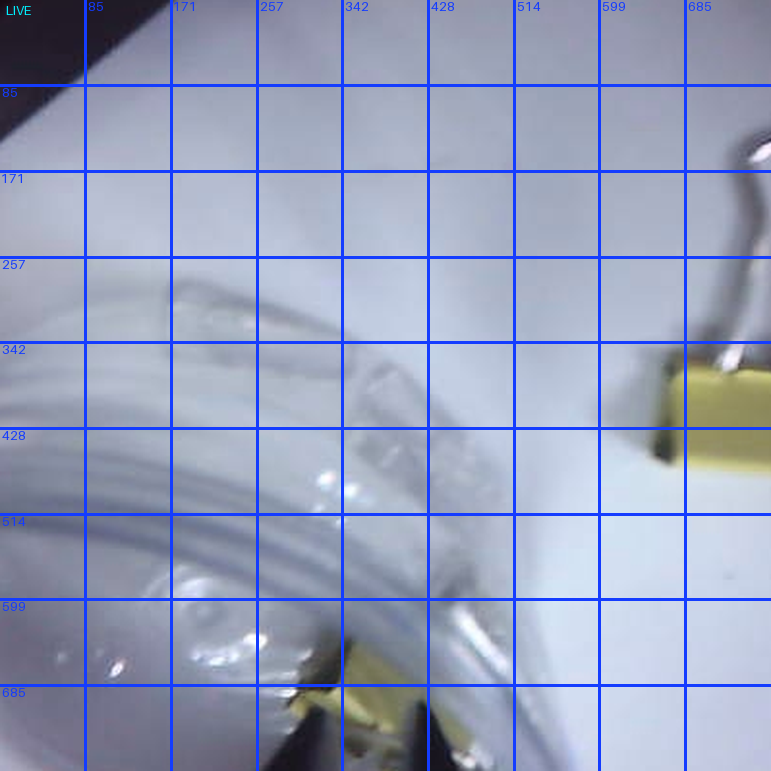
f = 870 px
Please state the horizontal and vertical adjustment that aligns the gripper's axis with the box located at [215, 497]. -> The move is 28 mm to the left and 1 mm up.
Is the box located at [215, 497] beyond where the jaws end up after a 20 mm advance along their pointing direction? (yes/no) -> Yes
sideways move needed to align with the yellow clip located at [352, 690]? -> Roughly 8 mm to the left.
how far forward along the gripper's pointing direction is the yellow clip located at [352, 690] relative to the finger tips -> Approximately 32 mm.
